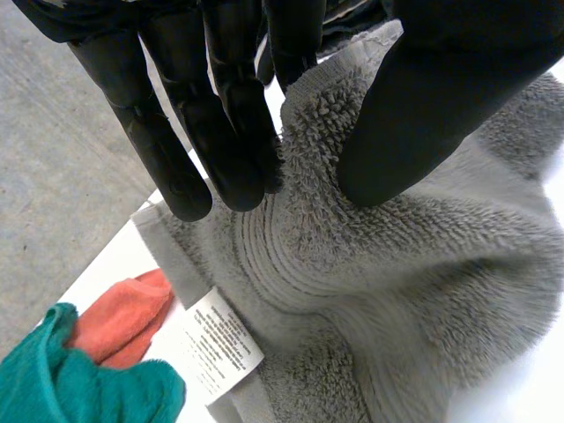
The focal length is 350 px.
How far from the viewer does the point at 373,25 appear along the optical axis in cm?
57.7

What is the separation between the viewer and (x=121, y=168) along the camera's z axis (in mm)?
670

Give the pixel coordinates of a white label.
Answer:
(220, 344)

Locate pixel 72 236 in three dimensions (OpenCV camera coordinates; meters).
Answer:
(-0.381, 0.040, 0.622)

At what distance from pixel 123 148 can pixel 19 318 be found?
345 millimetres

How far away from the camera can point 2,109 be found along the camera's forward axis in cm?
54.3

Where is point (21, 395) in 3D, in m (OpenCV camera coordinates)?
(-0.215, 0.149, 0.283)

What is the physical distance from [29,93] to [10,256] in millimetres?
271

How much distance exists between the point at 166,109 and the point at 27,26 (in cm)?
25.2

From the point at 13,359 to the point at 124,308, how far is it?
106mm

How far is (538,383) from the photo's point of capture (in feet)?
0.586

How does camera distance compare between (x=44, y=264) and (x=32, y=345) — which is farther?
(x=44, y=264)

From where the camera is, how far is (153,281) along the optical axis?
0.400m

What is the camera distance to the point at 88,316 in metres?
0.395

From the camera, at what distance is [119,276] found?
52.3 centimetres

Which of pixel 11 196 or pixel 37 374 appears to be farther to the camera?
pixel 11 196

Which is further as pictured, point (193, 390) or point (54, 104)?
point (54, 104)

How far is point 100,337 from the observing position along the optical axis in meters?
0.349

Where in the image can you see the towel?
(397, 264)
